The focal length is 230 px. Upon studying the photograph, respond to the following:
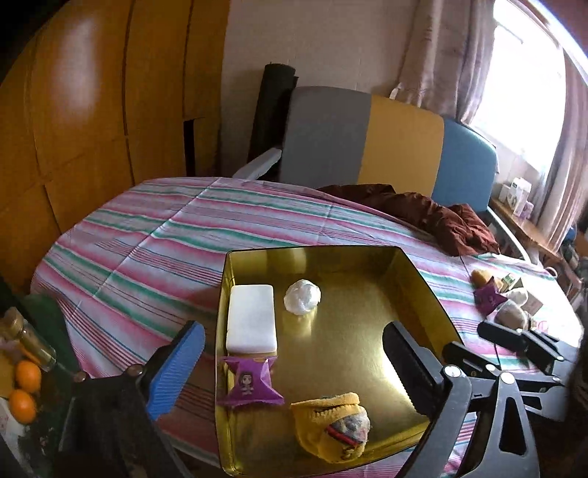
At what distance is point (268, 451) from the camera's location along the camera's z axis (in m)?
0.159

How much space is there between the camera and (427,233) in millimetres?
494

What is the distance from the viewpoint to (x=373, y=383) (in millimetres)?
224

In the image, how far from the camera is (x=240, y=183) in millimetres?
617

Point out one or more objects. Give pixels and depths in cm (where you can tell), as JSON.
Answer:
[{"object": "gold tray", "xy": [415, 271], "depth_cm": 30.3}, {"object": "jar", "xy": [31, 340]}, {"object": "white ball", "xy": [301, 301], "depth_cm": 26.9}, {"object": "white block", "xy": [251, 317], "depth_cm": 26.5}, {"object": "purple packet", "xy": [250, 382], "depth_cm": 18.5}, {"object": "striped tablecloth", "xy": [154, 235], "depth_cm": 40.0}]

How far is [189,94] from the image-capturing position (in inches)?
32.30

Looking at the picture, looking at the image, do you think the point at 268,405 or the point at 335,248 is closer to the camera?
the point at 268,405

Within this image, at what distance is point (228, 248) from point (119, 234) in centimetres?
27.5

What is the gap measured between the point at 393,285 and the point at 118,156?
0.940 m

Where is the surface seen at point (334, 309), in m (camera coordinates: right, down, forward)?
(0.058, 0.073, 0.307)

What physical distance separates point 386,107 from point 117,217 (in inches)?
44.31

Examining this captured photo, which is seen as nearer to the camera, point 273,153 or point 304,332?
point 304,332

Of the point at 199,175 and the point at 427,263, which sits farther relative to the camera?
the point at 199,175

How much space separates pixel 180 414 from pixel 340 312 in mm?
242

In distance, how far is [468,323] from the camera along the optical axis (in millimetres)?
291

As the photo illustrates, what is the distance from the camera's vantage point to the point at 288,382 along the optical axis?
8.73 inches

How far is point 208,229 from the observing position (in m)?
0.431

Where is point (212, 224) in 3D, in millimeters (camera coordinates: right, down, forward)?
(-166, -69, 444)
